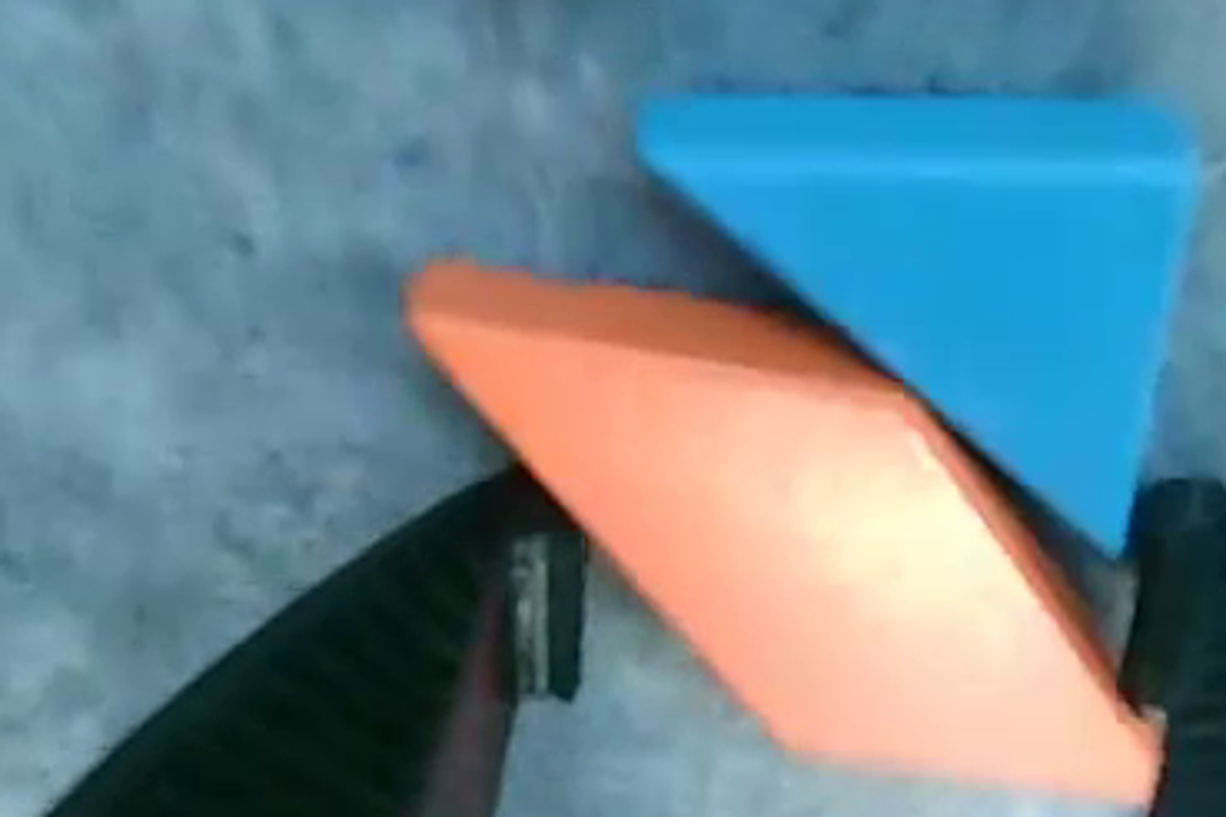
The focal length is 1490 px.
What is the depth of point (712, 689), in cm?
12.8
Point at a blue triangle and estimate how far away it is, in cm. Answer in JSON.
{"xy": [971, 257], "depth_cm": 9.4}
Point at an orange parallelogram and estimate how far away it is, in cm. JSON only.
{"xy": [805, 536], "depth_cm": 10.7}
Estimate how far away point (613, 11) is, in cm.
9.7
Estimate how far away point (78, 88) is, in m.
0.10
